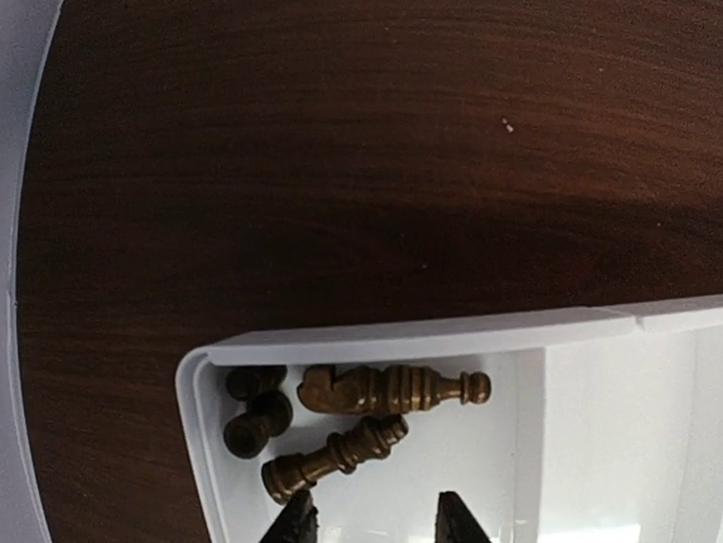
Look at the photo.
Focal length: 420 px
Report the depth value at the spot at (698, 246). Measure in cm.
~13.6 cm

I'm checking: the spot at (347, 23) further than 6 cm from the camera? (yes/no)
yes

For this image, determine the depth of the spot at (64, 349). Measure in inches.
~6.6 in

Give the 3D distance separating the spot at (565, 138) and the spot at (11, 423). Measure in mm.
~307 mm

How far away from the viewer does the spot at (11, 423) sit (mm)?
~173 mm

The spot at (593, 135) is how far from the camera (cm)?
~14.2 cm

